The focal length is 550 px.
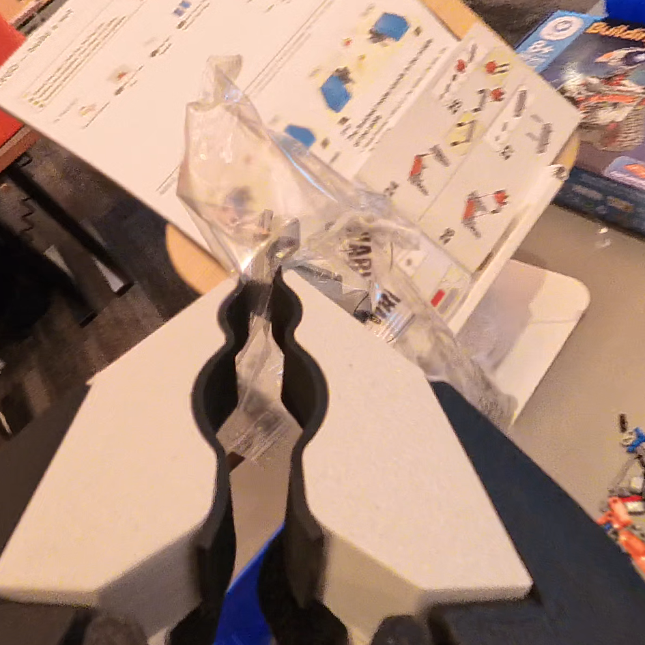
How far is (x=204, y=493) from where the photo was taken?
2.87 inches

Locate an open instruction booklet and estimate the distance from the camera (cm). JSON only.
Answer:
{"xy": [246, 20], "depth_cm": 45.3}

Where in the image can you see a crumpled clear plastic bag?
(267, 168)

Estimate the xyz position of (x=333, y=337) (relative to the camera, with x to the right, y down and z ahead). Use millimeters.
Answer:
(1, 3, 107)

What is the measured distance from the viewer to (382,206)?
0.563 feet

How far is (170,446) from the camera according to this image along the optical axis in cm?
8.0

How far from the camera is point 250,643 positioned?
0.50 metres

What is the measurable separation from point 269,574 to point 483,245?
334 mm

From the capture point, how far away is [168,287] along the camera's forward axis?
1.94m

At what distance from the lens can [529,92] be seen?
1.648ft

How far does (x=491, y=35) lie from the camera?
0.50 meters

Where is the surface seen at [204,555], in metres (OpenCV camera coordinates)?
(-0.015, 0.030, 0.068)

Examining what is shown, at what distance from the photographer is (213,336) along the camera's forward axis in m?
0.10
